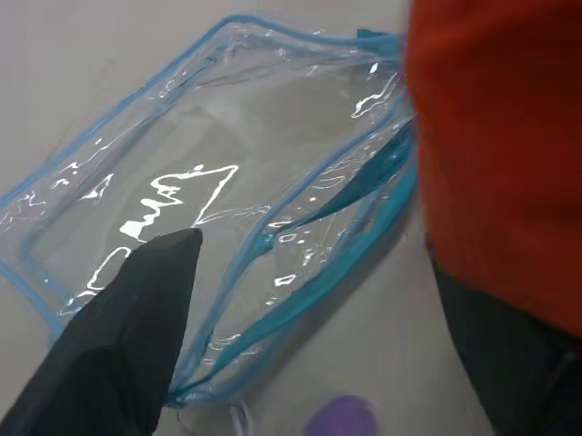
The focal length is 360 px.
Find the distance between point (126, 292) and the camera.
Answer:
6.4 centimeters
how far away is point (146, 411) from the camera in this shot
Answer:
6.6 centimeters
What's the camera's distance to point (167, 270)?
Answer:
7.5 centimeters
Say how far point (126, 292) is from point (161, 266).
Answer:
0.9 centimeters
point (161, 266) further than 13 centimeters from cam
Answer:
No
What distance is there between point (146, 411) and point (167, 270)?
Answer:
2.7 centimeters
